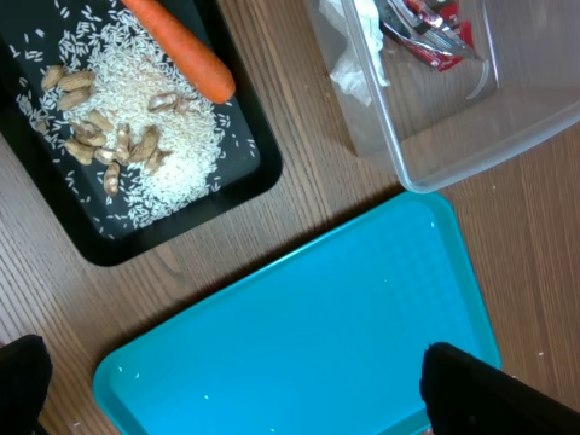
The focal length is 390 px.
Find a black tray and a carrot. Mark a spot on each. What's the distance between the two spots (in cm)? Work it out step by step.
Black tray: pixel (110, 242), depth ≈ 36.0 cm
Carrot: pixel (199, 64), depth ≈ 30.9 cm
Gap in the image plane ≈ 16.7 cm
Depth gap = 36.0 − 30.9 = 5.1 cm
Distance = √(gap in the image plane² + depth gap²) = √(16.7² + 5.1²) = 17.5 cm
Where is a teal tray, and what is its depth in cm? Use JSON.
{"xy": [290, 357], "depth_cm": 43.2}
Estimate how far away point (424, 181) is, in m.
0.298
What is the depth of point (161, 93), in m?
0.327
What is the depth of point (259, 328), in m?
0.414
